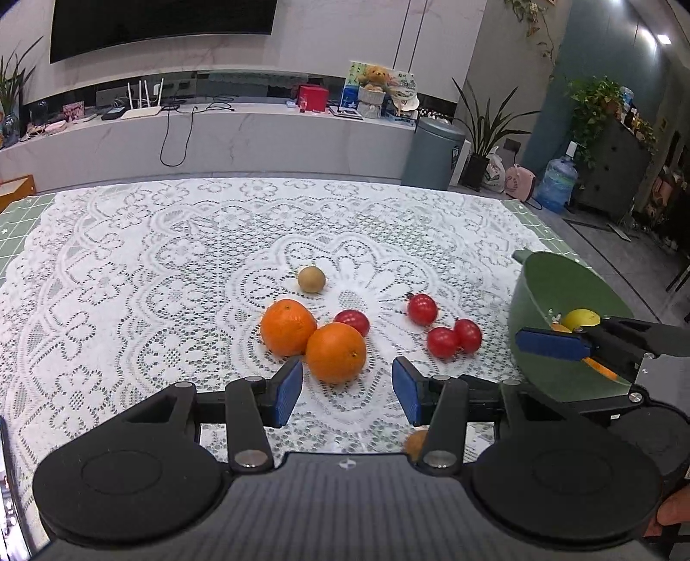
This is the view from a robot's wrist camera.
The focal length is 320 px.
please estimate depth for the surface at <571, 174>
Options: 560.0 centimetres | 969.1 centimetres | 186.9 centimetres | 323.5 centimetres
186.9 centimetres
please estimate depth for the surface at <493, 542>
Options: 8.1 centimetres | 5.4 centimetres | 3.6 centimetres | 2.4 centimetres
3.6 centimetres
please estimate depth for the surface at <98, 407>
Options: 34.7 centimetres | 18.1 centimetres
18.1 centimetres
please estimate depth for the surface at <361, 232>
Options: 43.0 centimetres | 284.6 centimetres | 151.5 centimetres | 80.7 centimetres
43.0 centimetres
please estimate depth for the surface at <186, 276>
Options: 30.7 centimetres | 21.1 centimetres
30.7 centimetres
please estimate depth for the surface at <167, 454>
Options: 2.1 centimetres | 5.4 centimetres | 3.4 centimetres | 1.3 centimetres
5.4 centimetres
